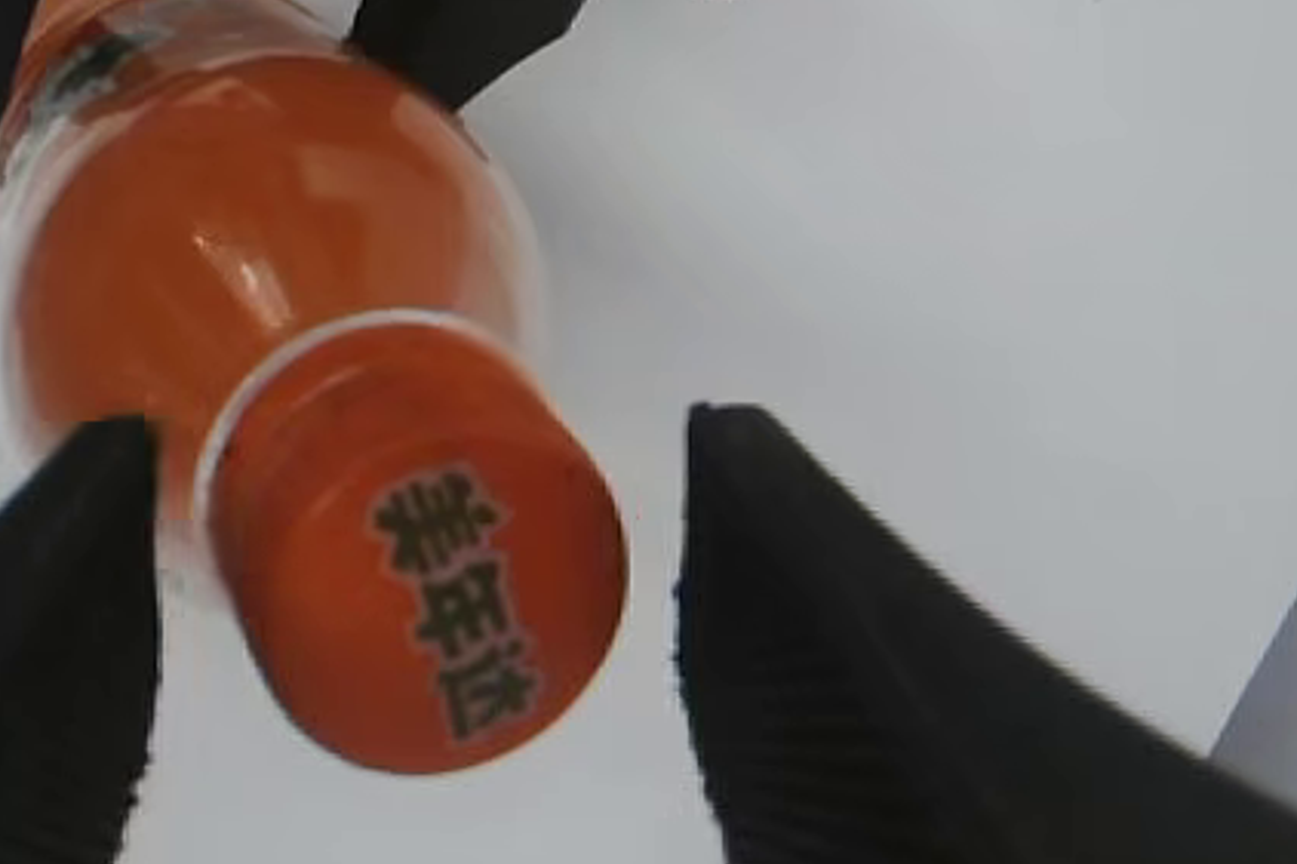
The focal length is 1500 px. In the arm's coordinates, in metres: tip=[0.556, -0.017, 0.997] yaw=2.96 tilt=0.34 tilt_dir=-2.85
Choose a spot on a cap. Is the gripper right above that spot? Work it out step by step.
Cap: pixel (425, 573)
Spot straight below the gripper: (431, 532)
Error right in the image ~ -0.004 m
Error up in the image ~ 0.001 m
Image right, in the arm's axes = (cos(yaw), sin(yaw)) = (cos(2.96), sin(2.96)) = (-0.984, 0.181)
Image up, in the arm's axes = (-sin(yaw), cos(yaw)) = (-0.181, -0.984)
Move = error right * image right + error up * image up = -0.004 * (-0.984, 0.181) + 0.001 * (-0.181, -0.984) = (0.004, -0.002) m
Goal = tip + move = (0.556, -0.017) + (0.004, -0.002) = (0.560, -0.019) m
Distance to move = sqrt(0.004**2 + (-0.002)**2) = 0.004 m
Lined up (within 0.02 m)? 0.004 < 0.02, so yes
